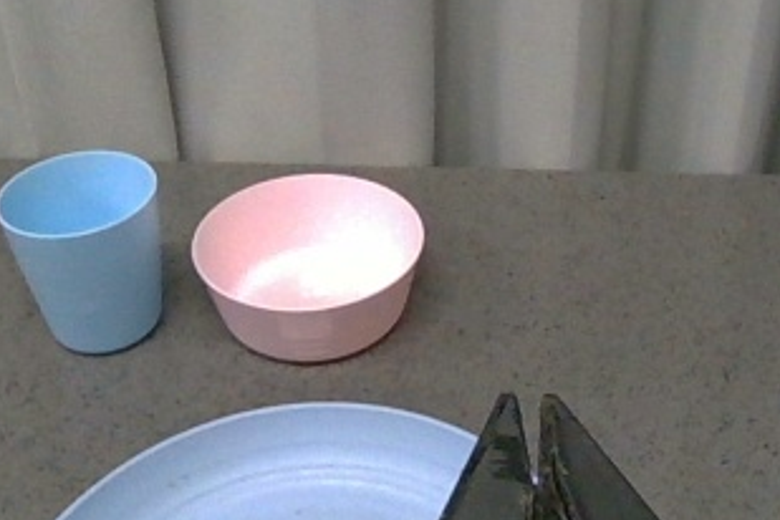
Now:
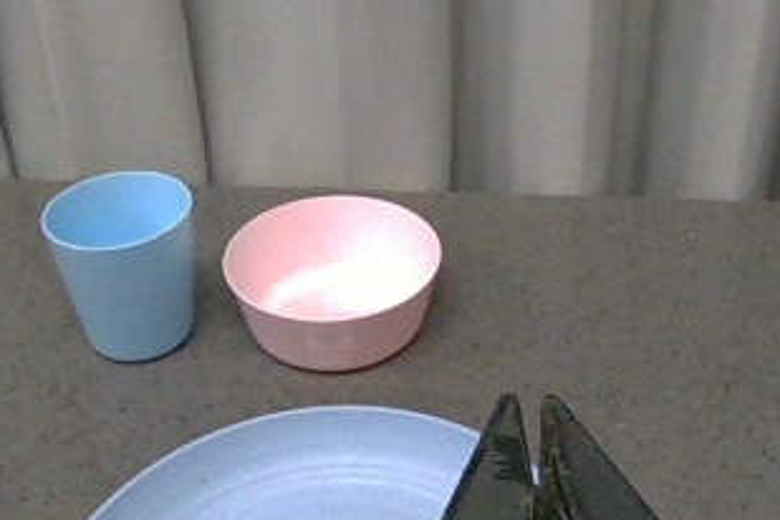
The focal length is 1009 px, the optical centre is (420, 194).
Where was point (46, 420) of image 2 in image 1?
[5, 418]
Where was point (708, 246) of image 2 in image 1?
[704, 223]
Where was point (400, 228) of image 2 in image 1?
[380, 208]
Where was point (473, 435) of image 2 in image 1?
[461, 434]
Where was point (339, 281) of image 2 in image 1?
[316, 266]
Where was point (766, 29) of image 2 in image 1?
out of view
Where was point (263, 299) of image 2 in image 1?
[235, 286]
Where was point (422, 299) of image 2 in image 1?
[405, 284]
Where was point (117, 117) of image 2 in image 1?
[81, 92]
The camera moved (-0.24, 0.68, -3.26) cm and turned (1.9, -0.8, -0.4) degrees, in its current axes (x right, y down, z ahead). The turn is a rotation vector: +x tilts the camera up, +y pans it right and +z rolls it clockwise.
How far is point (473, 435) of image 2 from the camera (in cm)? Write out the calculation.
Same point in image 1: (461, 434)
Lens distortion: small
Corrected for the turn = (461, 434) rotated by (-1.9, 0.8, 0.4) degrees = (474, 470)
Disparity in y = 470 − 435 = 35 px
Pixels from centre = 470 − 194 = 276 px
Depth = (focal length × move down − pixels from centre × move ahead) ÷ disparity = (1009 × 0.68 − 276 × (-3.26)) ÷ 35 = (686.12 − (-899.76)) ÷ 35 = 1585.88 ÷ 35 = 45.3 cm
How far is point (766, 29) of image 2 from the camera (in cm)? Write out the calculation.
Same point in image 1: out of view, so can't triangulate
Depth by eye ≈ 63.6 cm
